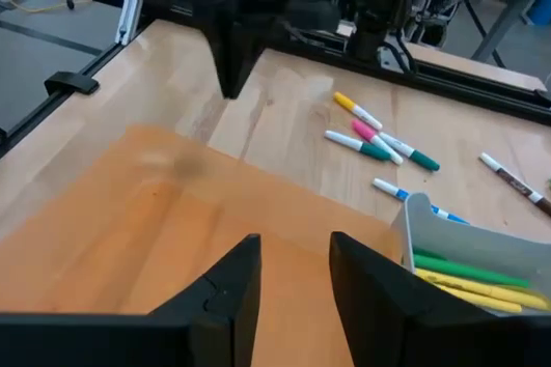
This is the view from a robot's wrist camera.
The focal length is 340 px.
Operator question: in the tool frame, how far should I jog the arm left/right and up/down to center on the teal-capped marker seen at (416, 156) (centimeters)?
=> 19.3 centimeters right / 5.8 centimeters down
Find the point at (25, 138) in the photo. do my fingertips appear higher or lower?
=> lower
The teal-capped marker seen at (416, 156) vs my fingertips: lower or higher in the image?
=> higher
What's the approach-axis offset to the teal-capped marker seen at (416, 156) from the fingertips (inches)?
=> 12.9 inches
